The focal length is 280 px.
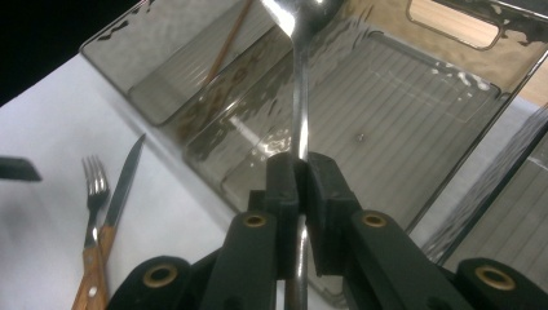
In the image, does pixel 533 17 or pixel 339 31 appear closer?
pixel 533 17

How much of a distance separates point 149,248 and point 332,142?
202mm

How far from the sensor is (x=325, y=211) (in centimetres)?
7.4

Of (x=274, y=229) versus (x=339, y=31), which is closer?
(x=274, y=229)

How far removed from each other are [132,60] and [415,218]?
1.128 ft

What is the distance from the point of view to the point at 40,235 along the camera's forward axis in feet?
0.936

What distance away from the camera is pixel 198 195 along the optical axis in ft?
0.911

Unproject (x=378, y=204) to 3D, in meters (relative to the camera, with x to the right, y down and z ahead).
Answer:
(0.092, 0.043, 0.246)

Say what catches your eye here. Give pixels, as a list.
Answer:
- metal spoon (297, 78)

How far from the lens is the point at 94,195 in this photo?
0.960 feet

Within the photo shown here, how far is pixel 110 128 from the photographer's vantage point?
33.1 centimetres

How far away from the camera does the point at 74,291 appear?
0.842 feet

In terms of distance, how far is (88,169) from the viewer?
311 millimetres

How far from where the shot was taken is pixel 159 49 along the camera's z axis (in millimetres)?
348

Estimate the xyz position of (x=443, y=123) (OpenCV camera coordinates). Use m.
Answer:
(0.164, -0.031, 0.267)

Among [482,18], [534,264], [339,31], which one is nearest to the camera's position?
[534,264]

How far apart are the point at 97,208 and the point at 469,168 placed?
35.8 cm

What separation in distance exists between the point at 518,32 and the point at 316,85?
6.92 inches
